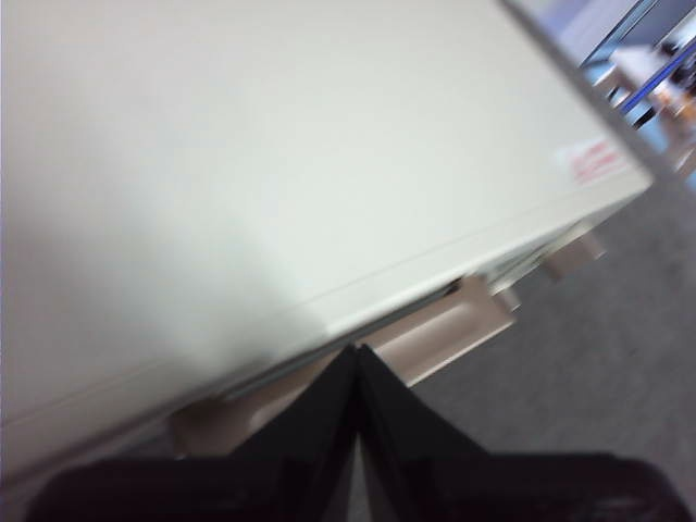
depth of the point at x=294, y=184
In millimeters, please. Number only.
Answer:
184
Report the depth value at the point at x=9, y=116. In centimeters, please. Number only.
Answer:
16
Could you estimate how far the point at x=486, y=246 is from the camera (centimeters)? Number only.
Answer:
21
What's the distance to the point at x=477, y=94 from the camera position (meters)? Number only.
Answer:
0.26
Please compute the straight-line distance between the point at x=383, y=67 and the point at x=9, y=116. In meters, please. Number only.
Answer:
0.16
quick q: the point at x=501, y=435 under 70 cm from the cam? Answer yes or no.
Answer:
yes
